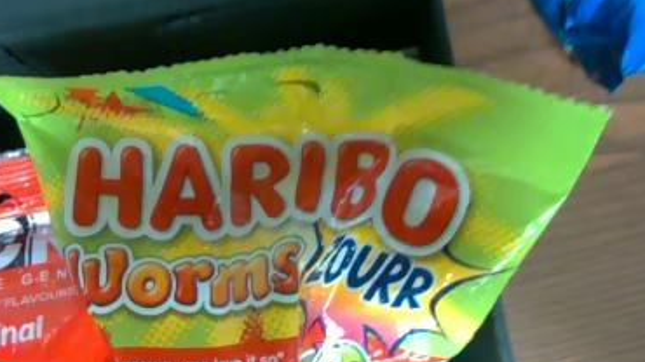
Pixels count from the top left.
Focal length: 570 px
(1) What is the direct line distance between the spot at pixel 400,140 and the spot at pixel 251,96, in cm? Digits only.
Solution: 3.5
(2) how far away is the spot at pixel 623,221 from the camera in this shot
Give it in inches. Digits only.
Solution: 9.5
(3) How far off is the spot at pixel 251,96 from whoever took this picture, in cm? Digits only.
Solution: 13.0
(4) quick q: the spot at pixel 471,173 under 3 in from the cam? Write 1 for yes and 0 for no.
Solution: 0
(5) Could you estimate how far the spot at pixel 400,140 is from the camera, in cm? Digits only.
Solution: 13.2
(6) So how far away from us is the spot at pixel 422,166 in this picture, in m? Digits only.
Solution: 0.133
